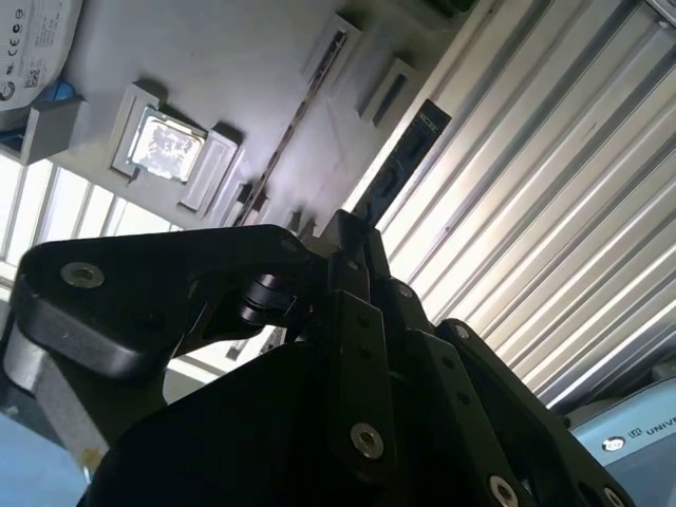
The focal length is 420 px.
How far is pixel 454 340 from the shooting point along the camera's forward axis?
0.11m

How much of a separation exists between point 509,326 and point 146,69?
298 millimetres

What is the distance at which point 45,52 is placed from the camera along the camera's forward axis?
0.655 feet

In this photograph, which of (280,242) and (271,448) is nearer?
(271,448)

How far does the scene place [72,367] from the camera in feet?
0.22

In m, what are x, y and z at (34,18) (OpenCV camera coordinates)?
(-0.133, -0.103, 0.182)

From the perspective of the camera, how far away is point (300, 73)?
0.23 meters

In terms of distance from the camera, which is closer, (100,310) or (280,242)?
(100,310)

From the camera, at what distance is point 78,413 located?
2.46 inches

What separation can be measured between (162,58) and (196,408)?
216mm

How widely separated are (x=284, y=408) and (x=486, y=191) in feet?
0.75

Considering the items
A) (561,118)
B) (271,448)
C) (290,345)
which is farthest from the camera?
(561,118)

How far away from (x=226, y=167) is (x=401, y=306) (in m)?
0.17

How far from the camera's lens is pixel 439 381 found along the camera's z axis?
82 millimetres

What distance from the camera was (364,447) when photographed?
0.06m

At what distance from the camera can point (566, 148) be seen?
0.25 metres

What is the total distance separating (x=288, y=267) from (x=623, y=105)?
0.24 metres

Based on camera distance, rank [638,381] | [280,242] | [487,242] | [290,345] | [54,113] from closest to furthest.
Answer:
1. [290,345]
2. [280,242]
3. [54,113]
4. [487,242]
5. [638,381]

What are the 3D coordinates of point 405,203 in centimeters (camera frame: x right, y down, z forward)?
(4.4, -3.2, 27.1)

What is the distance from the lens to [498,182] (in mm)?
263

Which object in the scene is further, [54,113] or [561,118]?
[561,118]

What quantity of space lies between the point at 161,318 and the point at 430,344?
56 mm

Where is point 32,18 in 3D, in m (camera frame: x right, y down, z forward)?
(-0.133, -0.102, 0.181)
